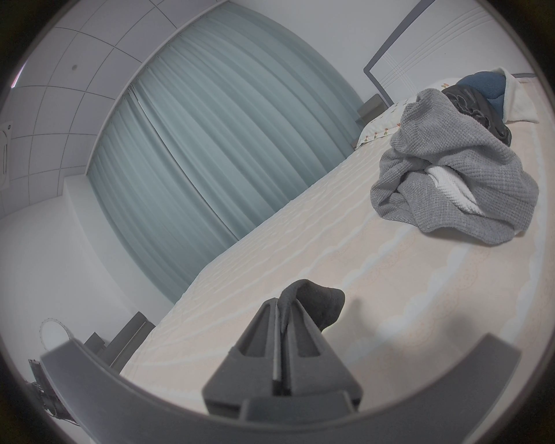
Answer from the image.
What's the camera's distance to point [352, 295], in inches? Answer: About 5.3 inches
What's the camera's distance to point [231, 306], in inches? Answer: About 11.2 inches
What's the camera's distance to point [179, 224], in inches? Answer: About 54.3 inches
